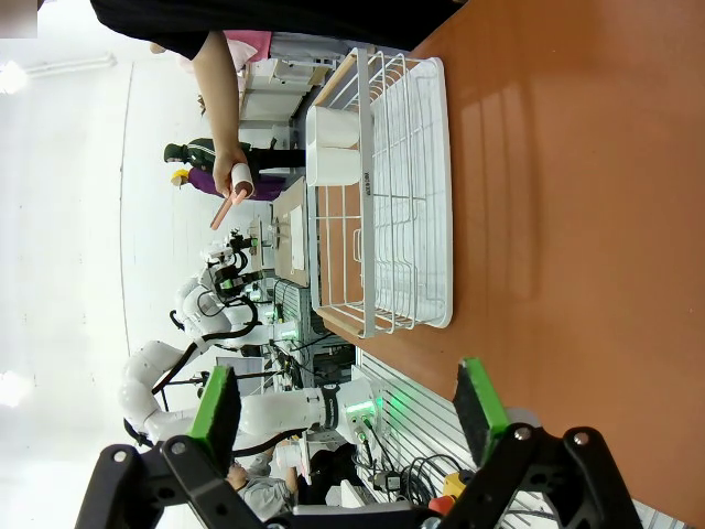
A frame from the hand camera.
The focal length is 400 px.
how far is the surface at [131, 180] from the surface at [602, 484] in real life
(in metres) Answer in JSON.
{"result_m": 3.973}
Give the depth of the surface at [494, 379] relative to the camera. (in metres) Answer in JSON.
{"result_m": 0.501}
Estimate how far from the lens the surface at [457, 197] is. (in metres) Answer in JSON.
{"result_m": 0.578}
